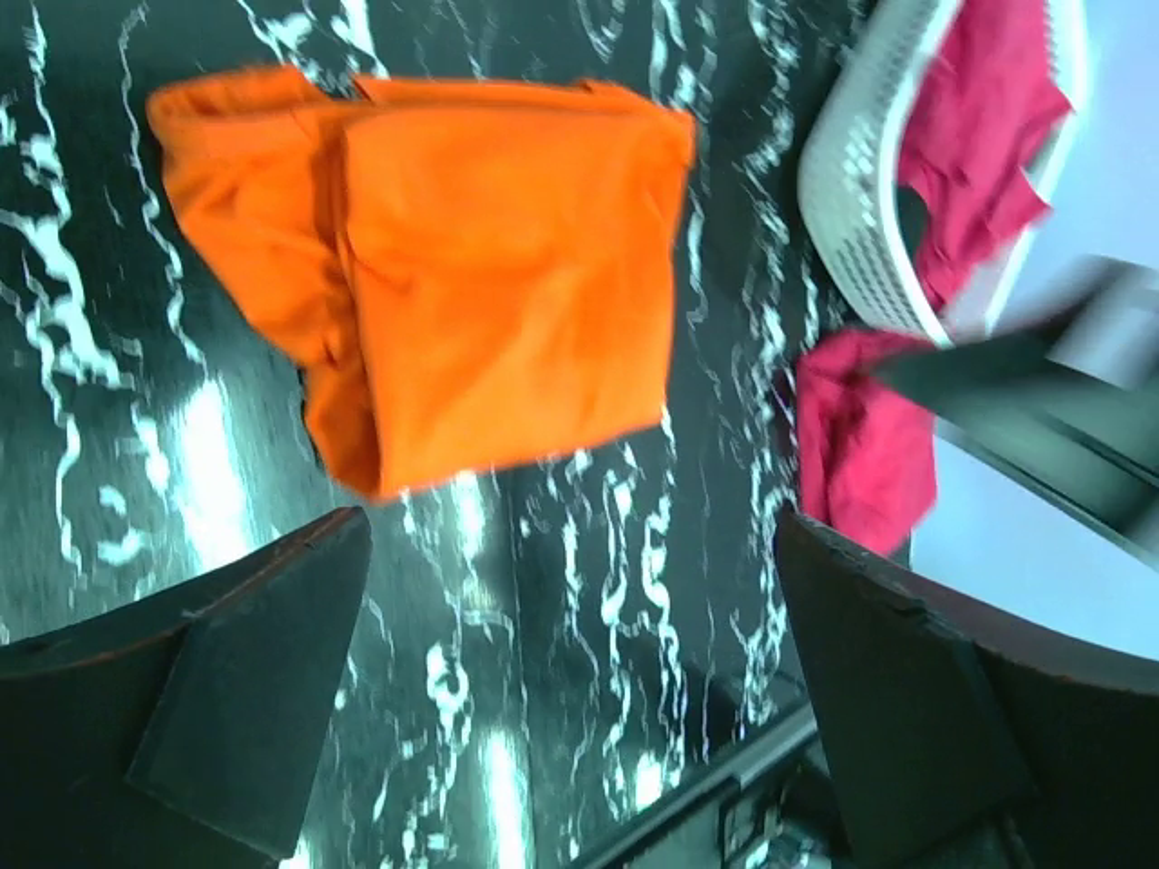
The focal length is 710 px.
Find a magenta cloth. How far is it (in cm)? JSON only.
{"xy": [987, 107], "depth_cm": 53.2}
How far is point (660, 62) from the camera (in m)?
0.433
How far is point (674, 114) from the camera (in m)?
0.413
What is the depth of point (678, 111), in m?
0.416
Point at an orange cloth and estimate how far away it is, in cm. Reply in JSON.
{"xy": [448, 245], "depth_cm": 31.9}
